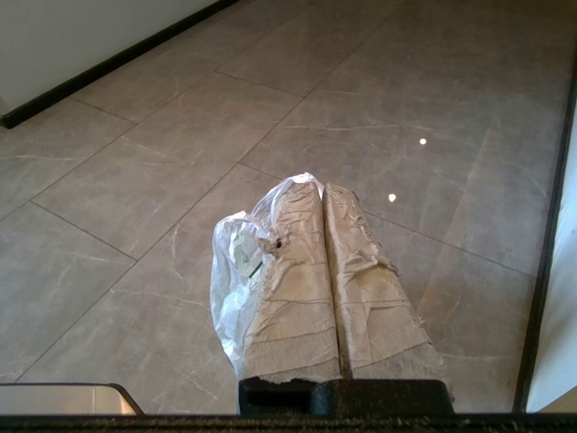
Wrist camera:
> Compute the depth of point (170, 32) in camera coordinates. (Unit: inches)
About 69.2 in.
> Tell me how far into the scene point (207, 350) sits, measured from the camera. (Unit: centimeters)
About 76.3 cm.
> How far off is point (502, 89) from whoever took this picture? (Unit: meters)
About 1.444 m.
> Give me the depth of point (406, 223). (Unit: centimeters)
About 99.2 cm.
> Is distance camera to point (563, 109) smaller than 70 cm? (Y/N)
N.
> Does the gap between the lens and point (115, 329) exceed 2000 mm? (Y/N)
N.
